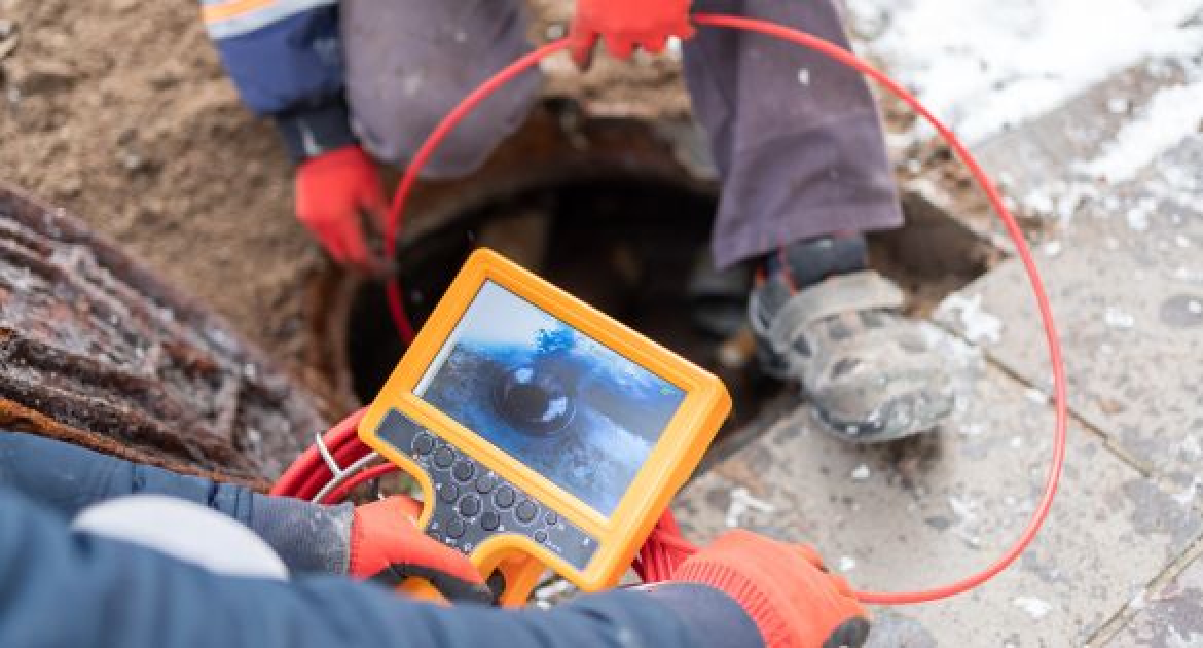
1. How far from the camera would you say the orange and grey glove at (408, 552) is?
105.2 centimetres.
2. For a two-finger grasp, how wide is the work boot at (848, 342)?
10.7 centimetres.
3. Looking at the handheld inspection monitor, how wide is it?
20.1 centimetres.
